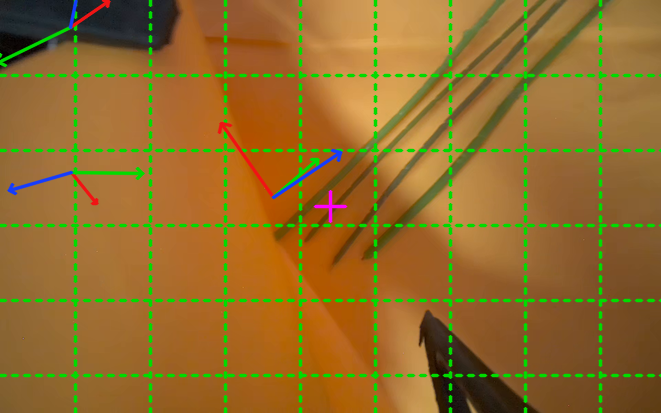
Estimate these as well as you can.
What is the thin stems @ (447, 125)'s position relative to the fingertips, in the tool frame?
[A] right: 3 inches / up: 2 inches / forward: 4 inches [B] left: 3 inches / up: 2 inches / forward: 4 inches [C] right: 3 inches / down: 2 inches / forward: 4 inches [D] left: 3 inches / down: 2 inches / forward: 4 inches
A
